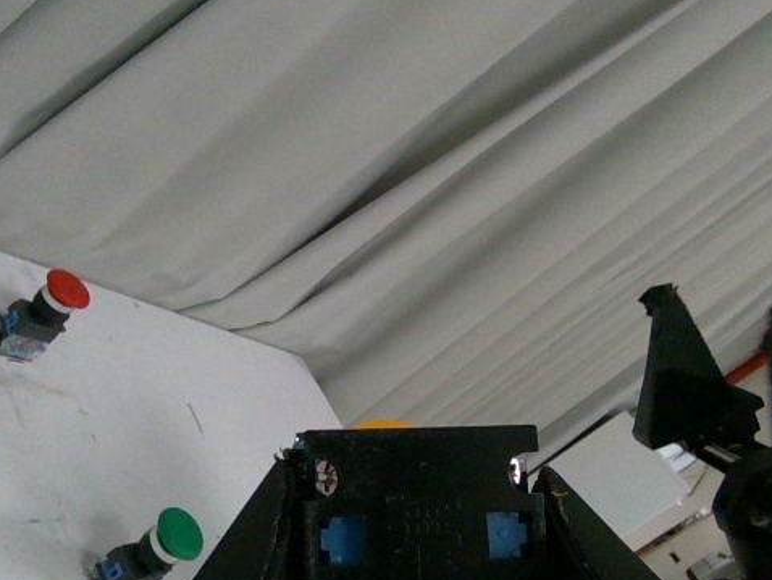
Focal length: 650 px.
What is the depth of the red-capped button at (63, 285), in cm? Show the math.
Actual size ≈ 3.7 cm
Opposite edges: (49, 271), (85, 307)
Size in the image = √((85 − 49)² + (307 − 271)²) = 51 px
Distance = focal length × actual size ÷ size in the image = 650 × 3.7 ÷ 51 = 47.2 cm
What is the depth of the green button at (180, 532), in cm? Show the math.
Actual size ≈ 3.3 cm
Opposite edges: (180, 509), (180, 558)
Size in the image = 558 − 509 = 49 px
Distance = focal length × actual size ÷ size in the image = 650 × 3.3 ÷ 49 = 43.8 cm
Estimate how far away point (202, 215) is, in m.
0.662
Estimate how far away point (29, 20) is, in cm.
41.0
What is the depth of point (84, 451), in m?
0.510
